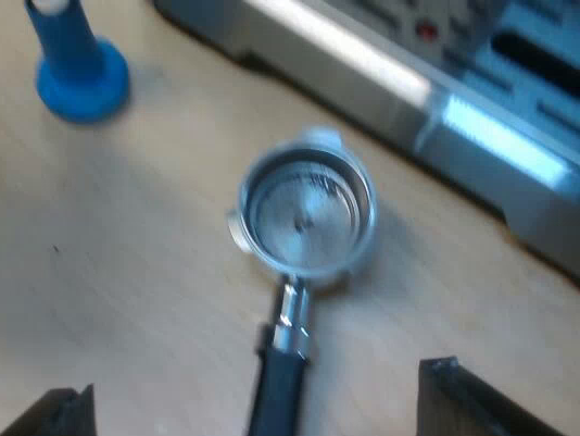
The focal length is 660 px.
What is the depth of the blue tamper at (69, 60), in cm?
35.0
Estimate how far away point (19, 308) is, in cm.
33.9
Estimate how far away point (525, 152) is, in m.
0.299
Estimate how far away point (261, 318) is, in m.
0.334
